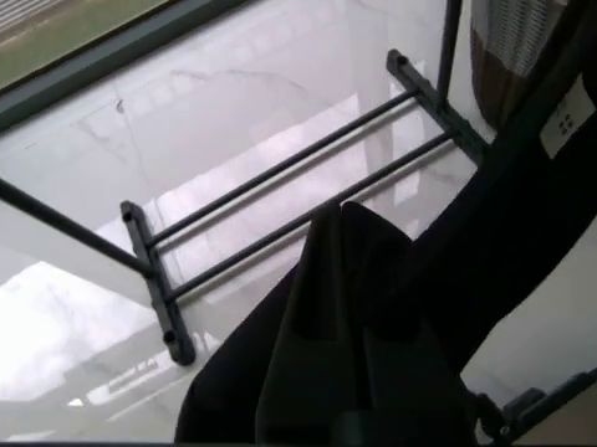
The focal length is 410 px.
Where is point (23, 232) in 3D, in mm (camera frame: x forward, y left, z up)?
(1023, 696, -24)

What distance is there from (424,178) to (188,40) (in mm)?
838

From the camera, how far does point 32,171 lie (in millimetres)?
1115

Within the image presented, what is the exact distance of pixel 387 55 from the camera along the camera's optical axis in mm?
1034

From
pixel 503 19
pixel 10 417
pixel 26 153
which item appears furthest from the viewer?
pixel 26 153

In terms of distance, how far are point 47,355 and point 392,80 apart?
39.14 inches

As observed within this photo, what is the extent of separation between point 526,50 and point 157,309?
804mm

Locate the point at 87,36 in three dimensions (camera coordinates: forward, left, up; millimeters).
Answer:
(1189, 619, 549)

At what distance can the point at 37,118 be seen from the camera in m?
1.208

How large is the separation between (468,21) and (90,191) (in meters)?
1.052

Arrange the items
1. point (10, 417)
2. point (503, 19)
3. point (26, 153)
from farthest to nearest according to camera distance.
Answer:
1. point (26, 153)
2. point (10, 417)
3. point (503, 19)

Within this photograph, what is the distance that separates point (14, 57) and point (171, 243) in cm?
76.7

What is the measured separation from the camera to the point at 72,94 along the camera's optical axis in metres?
1.218

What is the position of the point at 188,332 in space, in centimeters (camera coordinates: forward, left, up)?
(81.1, 22.1, -21.9)

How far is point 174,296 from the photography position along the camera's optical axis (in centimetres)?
82.2

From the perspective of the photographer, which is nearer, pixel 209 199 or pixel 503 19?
pixel 503 19

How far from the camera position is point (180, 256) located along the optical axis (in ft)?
2.940

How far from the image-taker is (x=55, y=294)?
3.005 feet

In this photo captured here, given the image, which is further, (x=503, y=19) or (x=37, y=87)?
(x=37, y=87)

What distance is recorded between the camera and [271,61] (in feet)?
3.639

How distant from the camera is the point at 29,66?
1.182 metres

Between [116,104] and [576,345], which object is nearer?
[576,345]

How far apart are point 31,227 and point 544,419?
112.6 cm
